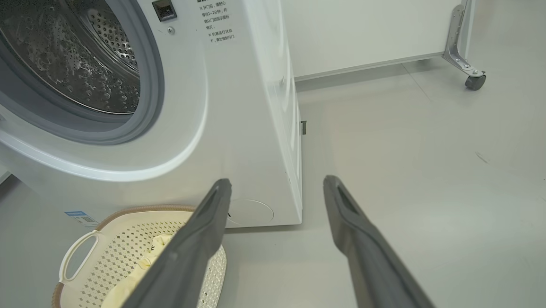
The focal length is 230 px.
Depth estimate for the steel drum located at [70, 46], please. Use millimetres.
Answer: 536 millimetres
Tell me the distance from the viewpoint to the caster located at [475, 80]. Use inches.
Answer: 29.7 inches
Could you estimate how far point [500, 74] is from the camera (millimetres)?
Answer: 800 millimetres
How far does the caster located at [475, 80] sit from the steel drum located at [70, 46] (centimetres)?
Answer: 117.1 centimetres
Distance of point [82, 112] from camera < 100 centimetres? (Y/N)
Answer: Y
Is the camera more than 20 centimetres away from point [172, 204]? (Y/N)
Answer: Y
